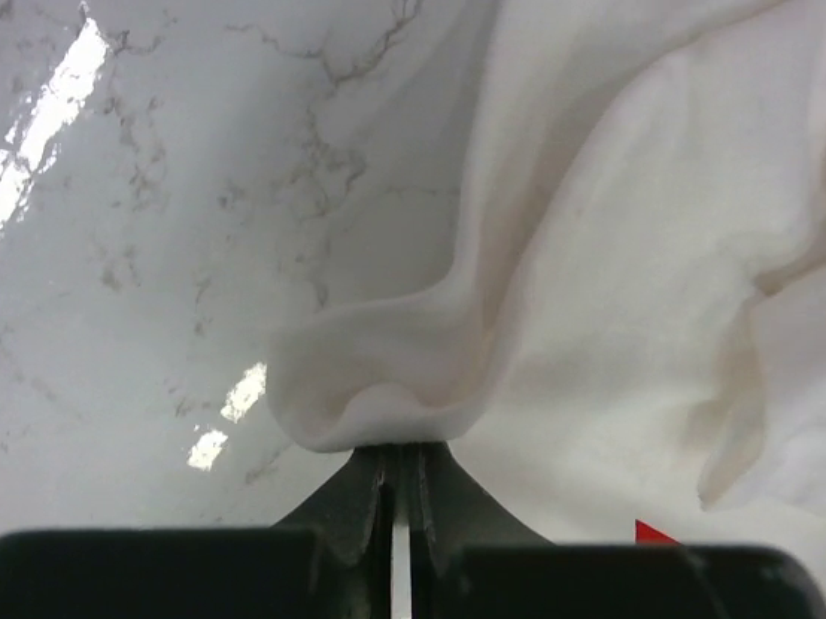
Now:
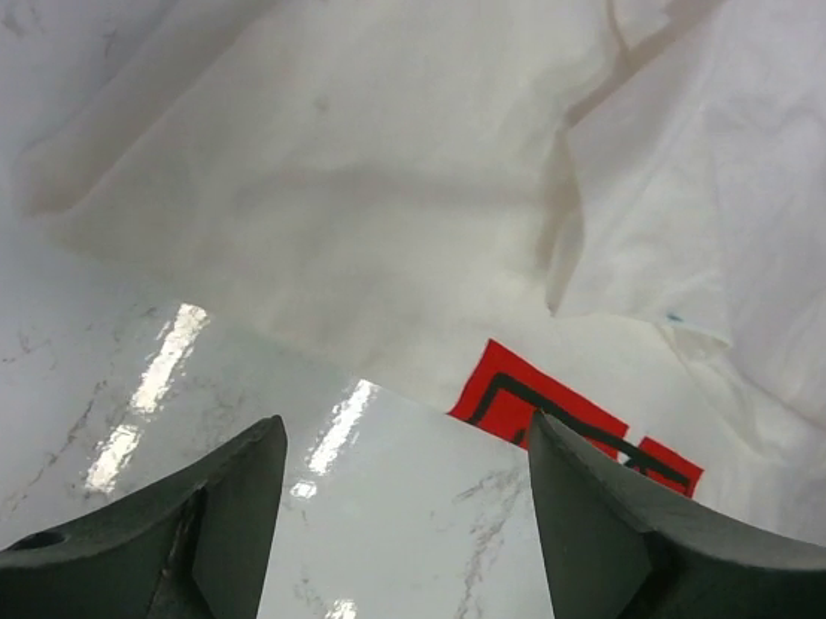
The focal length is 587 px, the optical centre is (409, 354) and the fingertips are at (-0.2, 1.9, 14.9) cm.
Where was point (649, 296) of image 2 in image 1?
[824, 487]
